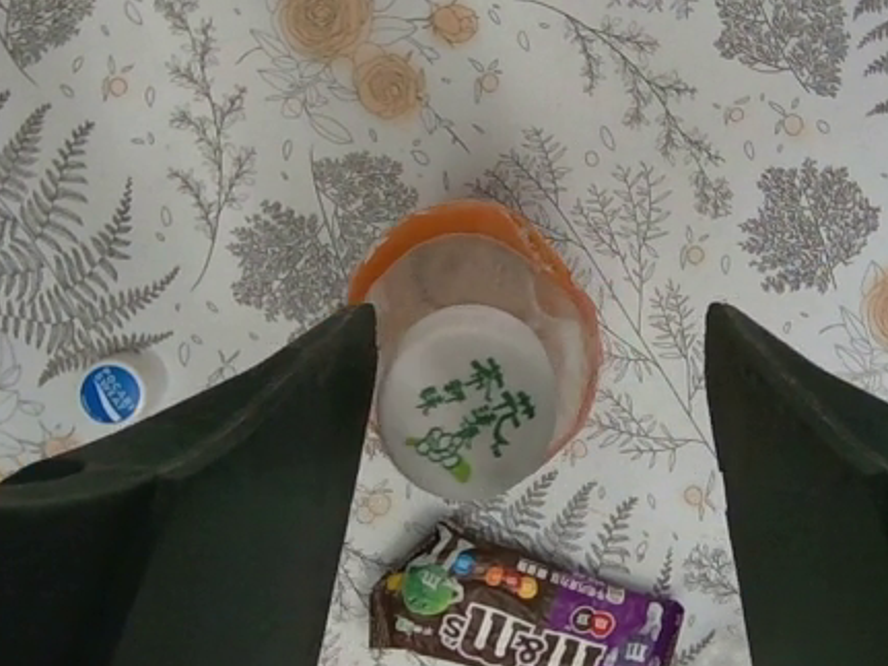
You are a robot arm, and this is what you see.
<question>Please indicate whether the gripper jaws are to the right or left of the white cap at [466, 394] in the image.</question>
<answer>right</answer>
<question>What is the camera-frame offset (left/right, up/down, forward/back) of the bottle at [489, 333] relative to the white cap at [466, 394]? [centimeters] No need to be exact.</question>
<answer>right: 0; up: 1; forward: 0</answer>
